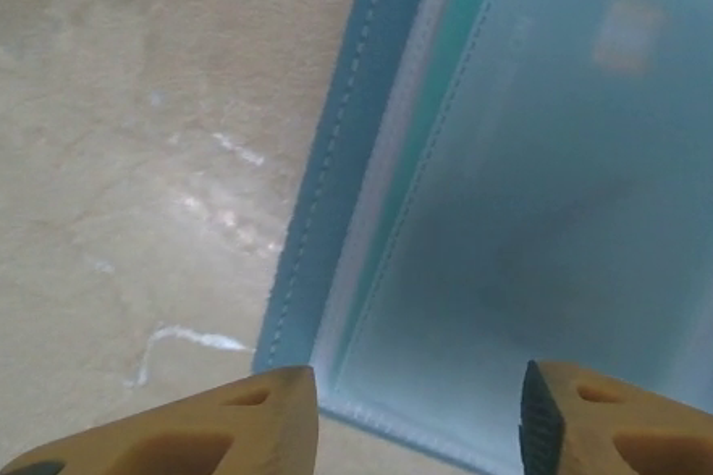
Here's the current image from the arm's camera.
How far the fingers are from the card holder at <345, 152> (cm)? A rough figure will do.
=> 4 cm
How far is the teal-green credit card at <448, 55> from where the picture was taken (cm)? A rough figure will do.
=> 10 cm
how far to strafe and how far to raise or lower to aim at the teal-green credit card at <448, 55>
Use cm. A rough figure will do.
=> 0 cm right and 4 cm up
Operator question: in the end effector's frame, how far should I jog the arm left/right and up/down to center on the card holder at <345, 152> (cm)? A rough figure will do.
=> 1 cm left and 2 cm up
